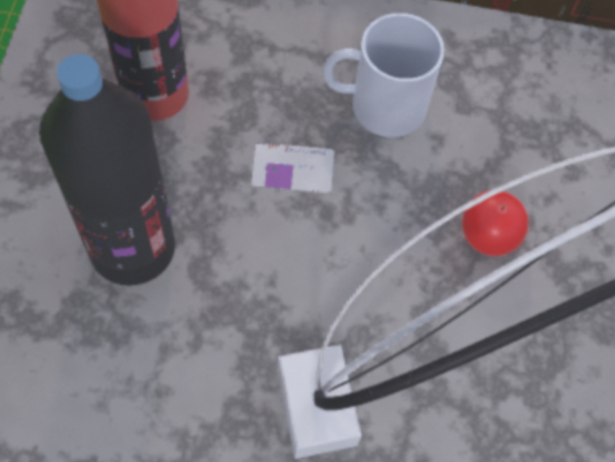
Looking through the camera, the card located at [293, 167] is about 101 centimetres away.
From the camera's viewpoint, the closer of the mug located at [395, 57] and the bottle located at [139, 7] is the bottle.
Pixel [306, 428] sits 84 centimetres from the camera.
